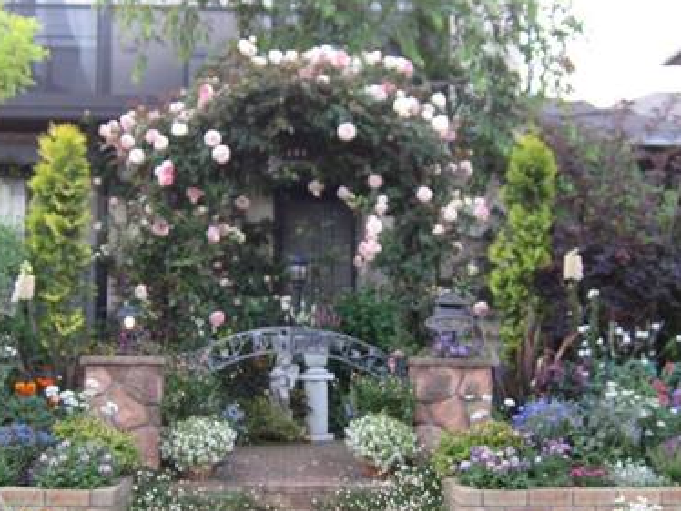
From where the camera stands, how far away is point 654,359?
29.2ft

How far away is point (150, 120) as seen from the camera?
8.64m

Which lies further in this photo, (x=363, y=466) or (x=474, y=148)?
(x=474, y=148)

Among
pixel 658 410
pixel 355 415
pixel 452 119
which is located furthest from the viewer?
pixel 452 119

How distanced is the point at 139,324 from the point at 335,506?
2.45 m

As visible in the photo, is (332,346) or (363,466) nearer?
(363,466)

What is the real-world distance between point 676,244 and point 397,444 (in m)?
4.13

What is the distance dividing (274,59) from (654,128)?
187 inches

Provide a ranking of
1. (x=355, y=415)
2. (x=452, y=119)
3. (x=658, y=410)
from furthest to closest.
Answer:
(x=452, y=119)
(x=355, y=415)
(x=658, y=410)

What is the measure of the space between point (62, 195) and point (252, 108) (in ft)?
5.76

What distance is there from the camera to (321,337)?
337 inches

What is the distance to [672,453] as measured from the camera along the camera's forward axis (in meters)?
6.44

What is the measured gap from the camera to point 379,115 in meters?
8.48

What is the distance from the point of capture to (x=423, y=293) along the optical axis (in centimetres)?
837

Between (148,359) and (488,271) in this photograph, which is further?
(488,271)

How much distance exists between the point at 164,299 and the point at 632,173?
4.42 metres

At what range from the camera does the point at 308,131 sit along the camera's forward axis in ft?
28.8

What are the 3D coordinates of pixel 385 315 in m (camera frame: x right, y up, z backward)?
(0.41, -0.56, -9.70)

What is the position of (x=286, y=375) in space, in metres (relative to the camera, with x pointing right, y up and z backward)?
(-0.46, -1.03, -9.01)

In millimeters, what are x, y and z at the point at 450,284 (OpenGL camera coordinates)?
(910, -242, -8686)

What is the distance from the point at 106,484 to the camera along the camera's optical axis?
602 centimetres

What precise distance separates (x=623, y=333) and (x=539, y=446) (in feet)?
7.24

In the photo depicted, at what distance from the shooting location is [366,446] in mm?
6984
